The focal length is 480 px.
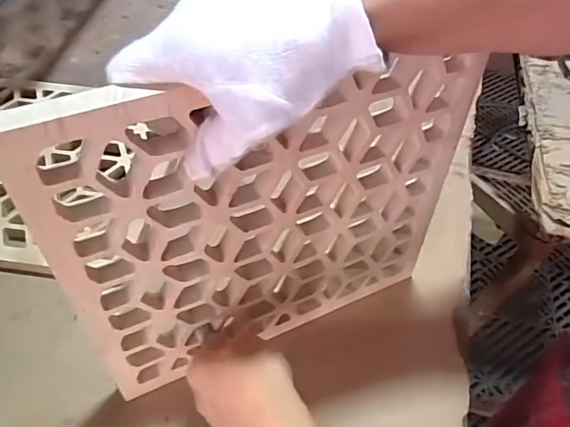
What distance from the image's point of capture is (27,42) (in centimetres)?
73.7

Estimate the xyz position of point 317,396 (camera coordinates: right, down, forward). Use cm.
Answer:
(2.8, 15.5, 40.2)

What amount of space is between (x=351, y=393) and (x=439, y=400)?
77 millimetres

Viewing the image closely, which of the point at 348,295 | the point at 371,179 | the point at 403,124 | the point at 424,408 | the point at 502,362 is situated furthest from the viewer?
the point at 502,362

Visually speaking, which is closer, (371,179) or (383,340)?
(371,179)

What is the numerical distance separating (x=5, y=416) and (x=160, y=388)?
0.13m

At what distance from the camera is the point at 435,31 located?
229mm

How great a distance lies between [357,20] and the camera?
20.0 cm

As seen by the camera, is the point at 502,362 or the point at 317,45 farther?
the point at 502,362

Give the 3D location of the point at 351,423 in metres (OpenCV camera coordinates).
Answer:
(0.055, 0.174, 0.393)

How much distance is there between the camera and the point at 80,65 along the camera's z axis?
2.304 feet

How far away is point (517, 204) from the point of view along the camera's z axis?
1.59 metres

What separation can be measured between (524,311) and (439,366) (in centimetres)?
102.1

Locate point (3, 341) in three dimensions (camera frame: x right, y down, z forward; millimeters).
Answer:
(-260, 119, 437)

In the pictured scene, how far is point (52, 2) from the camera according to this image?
0.81m

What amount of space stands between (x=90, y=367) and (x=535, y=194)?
0.55m

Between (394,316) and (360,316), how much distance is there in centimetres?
3.4

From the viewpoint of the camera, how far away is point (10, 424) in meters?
0.39

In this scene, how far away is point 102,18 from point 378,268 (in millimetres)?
646

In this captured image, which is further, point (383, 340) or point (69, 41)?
point (69, 41)

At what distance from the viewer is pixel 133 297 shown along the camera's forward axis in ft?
1.06

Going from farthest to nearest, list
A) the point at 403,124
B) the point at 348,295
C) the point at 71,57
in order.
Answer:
the point at 71,57 > the point at 348,295 > the point at 403,124

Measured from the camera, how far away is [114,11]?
0.81 meters
